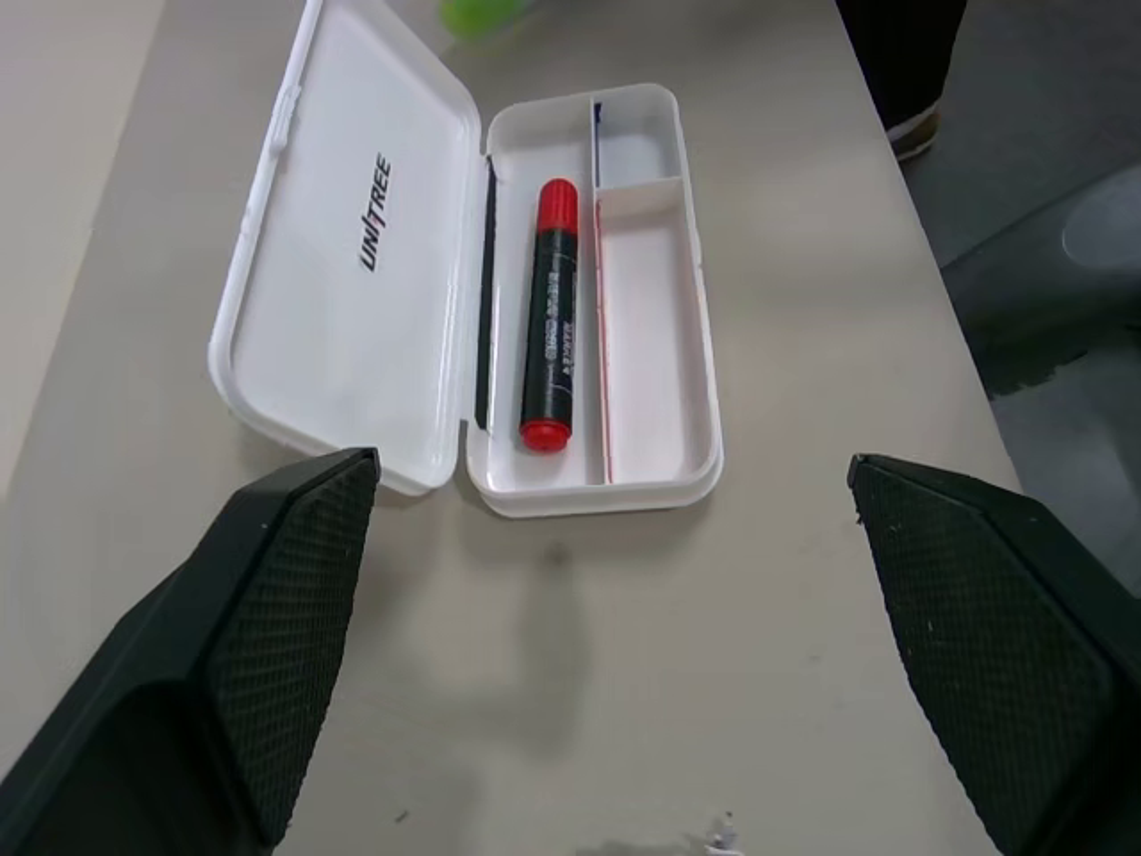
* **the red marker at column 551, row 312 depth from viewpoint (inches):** 10.4
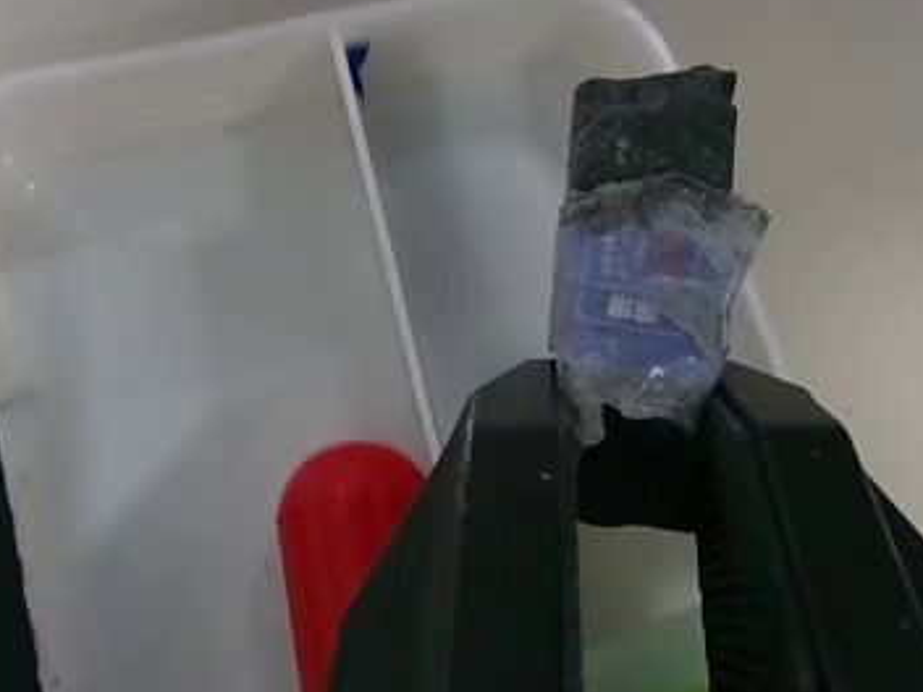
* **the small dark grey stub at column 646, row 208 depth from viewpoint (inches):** 3.6
